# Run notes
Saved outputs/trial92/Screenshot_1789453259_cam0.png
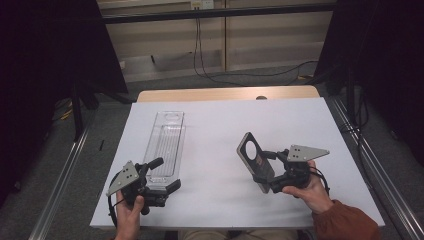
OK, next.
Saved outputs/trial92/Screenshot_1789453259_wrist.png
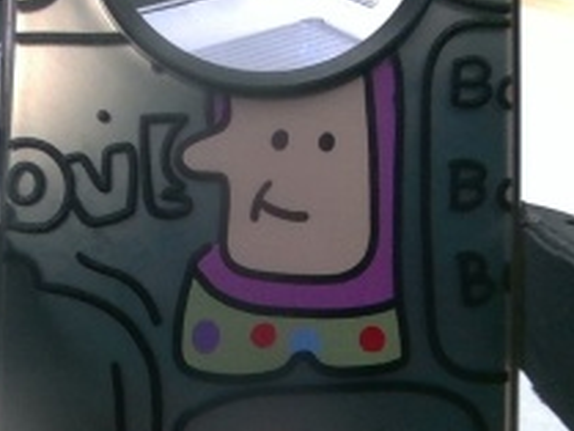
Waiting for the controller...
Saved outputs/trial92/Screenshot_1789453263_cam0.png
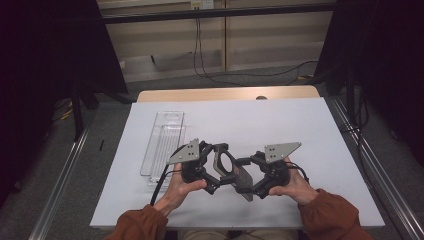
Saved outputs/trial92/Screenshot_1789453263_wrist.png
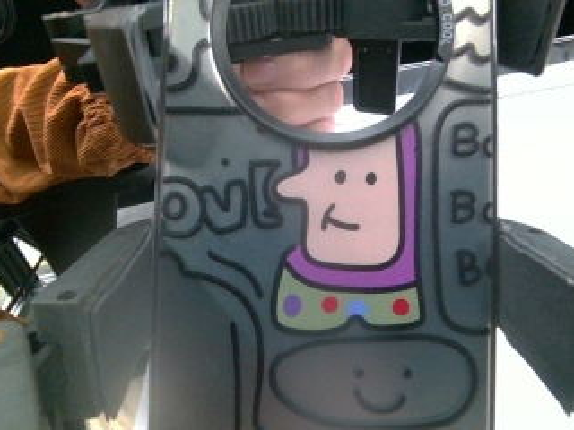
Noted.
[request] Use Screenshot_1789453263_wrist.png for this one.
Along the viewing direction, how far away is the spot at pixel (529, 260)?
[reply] 7.5 centimeters
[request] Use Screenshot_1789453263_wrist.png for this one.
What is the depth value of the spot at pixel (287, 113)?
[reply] 15.7 centimeters
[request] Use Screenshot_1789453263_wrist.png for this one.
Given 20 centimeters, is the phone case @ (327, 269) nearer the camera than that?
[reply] yep
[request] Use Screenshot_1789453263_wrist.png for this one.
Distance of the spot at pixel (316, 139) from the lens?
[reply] 7.6 centimeters
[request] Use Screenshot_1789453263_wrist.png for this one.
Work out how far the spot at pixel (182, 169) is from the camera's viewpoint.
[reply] 7.7 centimeters
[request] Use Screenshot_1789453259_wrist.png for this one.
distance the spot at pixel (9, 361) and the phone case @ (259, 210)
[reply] 3.8 centimeters
